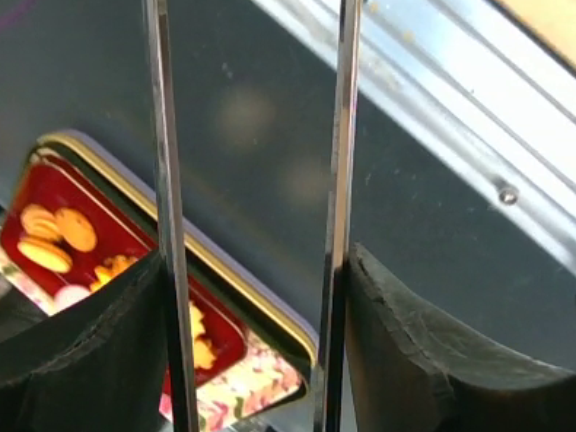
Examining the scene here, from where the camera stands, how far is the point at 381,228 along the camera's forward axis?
403 mm

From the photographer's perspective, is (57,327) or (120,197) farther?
(120,197)

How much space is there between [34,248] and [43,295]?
0.065 m

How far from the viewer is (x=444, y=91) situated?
0.324 metres

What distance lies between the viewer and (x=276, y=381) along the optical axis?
51.5 centimetres

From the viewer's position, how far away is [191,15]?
0.364m

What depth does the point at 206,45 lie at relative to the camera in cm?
37.4

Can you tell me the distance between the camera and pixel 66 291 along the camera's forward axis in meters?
0.550

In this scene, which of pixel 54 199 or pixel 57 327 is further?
pixel 54 199

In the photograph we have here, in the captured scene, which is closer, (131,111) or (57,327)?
(57,327)

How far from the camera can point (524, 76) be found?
0.984ft

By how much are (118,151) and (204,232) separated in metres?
0.099

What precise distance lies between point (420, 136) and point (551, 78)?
0.081 metres

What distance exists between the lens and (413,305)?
0.101 meters

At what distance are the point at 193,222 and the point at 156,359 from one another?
37.0 cm

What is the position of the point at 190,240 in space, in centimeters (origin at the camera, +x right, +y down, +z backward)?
(-8.0, 1.9, -47.5)

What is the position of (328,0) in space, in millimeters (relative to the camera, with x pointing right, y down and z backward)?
(23, -122, -319)

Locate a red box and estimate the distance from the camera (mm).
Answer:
(101, 253), 508 mm
